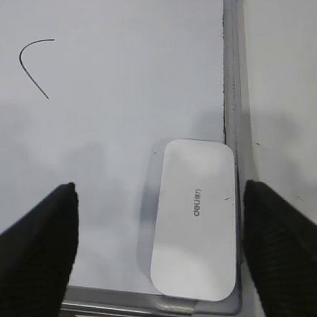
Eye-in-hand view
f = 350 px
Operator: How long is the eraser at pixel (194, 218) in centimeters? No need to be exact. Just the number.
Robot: 13
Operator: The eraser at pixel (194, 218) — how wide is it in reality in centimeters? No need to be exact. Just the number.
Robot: 6
